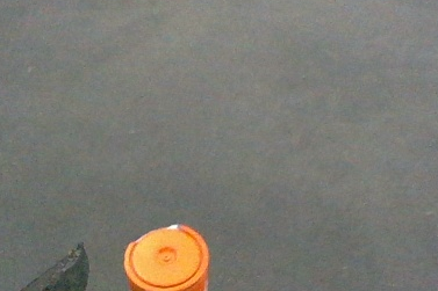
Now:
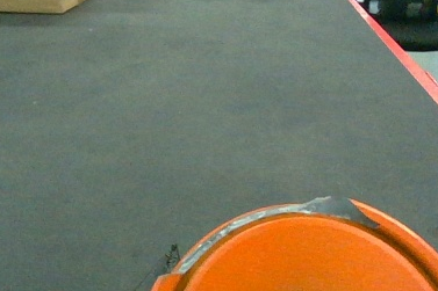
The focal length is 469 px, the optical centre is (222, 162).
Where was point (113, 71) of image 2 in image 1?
[126, 25]
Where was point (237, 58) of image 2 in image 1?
[276, 11]
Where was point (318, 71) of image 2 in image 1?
[377, 34]
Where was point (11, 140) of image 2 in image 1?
[0, 128]
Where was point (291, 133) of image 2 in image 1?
[356, 129]
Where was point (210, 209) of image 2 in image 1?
[266, 252]
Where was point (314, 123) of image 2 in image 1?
[382, 113]
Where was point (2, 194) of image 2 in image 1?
out of view
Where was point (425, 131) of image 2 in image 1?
out of view
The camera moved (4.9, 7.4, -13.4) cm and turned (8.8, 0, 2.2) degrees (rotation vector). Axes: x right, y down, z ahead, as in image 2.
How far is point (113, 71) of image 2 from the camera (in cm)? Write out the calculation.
Same point in image 1: (126, 25)
Lens distortion: small
With the camera's turn undone = (126, 25) rotated by (-8.8, 0, -2.2) degrees = (125, 104)
Disparity in y = 104 - 71 = 33 px
Pixels from centre = 104 - 162 = -58 px
Depth = (focal length * move down - pixels from centre * move ahead) / disparity = (469 * 7.4 - (-58) * (-13.4)) / 33 = (3470.6 - 777.2) / 33 = 2693.4 / 33 = 81.6 cm
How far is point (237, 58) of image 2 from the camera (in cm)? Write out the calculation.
Same point in image 1: (276, 11)
Lens distortion: small
With the camera's turn undone = (276, 11) rotated by (-8.8, 0, -2.2) degrees = (270, 85)
Disparity in x = 270 - 237 = 33 px
Pixels from centre = 270 - 222 = 48 px
Depth = (focal length * move right - pixels from centre * move ahead) / disparity = (469 * 4.9 - 48 * (-13.4)) / 33 = (2298.1 - (-643.2)) / 33 = 2941.3 / 33 = 89.1 cm
